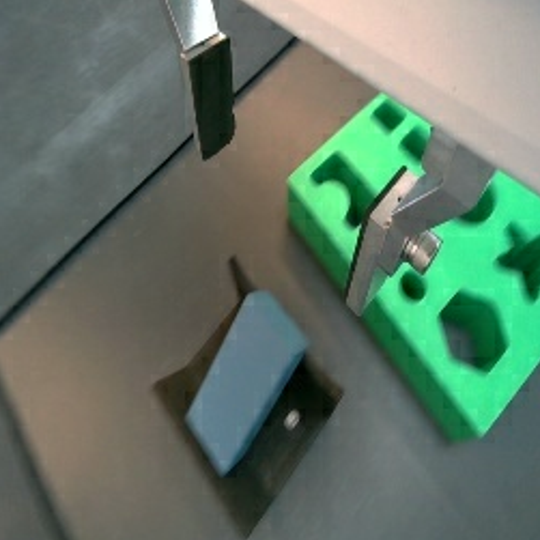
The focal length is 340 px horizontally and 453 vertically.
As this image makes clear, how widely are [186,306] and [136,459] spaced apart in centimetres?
11.6

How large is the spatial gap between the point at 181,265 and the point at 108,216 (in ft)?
0.347

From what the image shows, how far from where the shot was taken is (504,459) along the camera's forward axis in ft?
0.932

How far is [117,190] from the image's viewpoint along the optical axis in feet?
1.252

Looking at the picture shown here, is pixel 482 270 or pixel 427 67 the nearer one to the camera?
pixel 427 67

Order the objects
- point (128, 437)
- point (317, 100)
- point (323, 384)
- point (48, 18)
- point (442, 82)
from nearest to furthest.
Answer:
point (442, 82)
point (323, 384)
point (128, 437)
point (48, 18)
point (317, 100)

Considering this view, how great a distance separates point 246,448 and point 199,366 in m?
0.077

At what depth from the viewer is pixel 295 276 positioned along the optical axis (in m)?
0.350

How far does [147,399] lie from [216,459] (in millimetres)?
93

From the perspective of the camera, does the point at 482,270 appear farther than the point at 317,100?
No

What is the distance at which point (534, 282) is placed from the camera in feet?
0.964

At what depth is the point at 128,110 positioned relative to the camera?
0.378 meters

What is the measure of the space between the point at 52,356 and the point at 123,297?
8.2 cm

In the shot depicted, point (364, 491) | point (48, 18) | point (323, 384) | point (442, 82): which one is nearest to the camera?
point (442, 82)

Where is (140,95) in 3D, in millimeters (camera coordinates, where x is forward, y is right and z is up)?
(383, -149, 151)

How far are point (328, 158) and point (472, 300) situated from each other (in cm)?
16.2

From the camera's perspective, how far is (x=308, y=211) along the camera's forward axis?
323mm

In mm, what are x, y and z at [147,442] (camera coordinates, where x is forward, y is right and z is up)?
(305, -113, -119)

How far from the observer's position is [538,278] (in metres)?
0.292

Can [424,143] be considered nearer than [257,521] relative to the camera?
No

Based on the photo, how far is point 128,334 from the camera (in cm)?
33.9

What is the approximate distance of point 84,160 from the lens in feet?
1.198

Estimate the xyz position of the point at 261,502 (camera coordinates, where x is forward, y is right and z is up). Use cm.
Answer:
(27.0, -0.7, -14.1)
